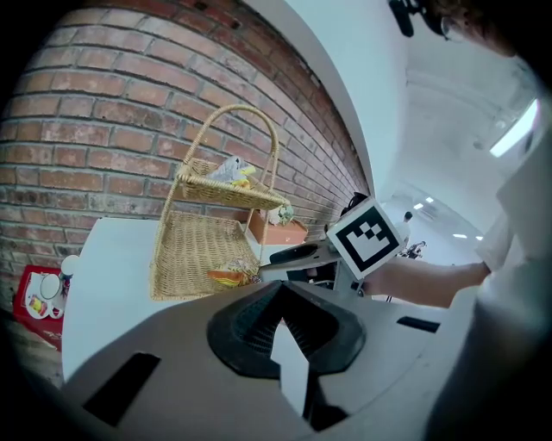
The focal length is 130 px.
### In this picture, how far from the camera is the spot at pixel (x=252, y=263) in centimeters? Reply in plain English.
The estimated depth of the spot at pixel (x=252, y=263) from the camera is 30.7 centimeters.

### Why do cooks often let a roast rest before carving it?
Resting lets the juices settle back through the meat, so less runs out when it is cut.

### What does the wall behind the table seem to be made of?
It seems to be made of reddish bricks with pale mortar between them.

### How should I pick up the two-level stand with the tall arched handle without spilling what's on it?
Lift it slowly and straight up by the arched handle, keeping it level so the items on its tiers don't slide off.

### How much distance separates the camera from the spot at pixel (x=304, y=164) in centimeters? Reply in plain English.
Looking through the camera, the spot at pixel (x=304, y=164) is about 61.6 centimeters away.

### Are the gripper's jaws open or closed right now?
The gripper looks open, with a gap visible between its jaws.

### From where this photo was taken, how far away is the basket at pixel (x=203, y=246) in centimeters? Reply in plain English.
Relative to the camera, the basket at pixel (x=203, y=246) sits at a depth of 30.1 centimeters.

### Find which of the spot at pixel (x=330, y=251) and the spot at pixel (x=176, y=135) lies farther from the camera. Reply in plain English.
Of the spot at pixel (x=330, y=251) and the spot at pixel (x=176, y=135), the one sitting further away is the spot at pixel (x=176, y=135).

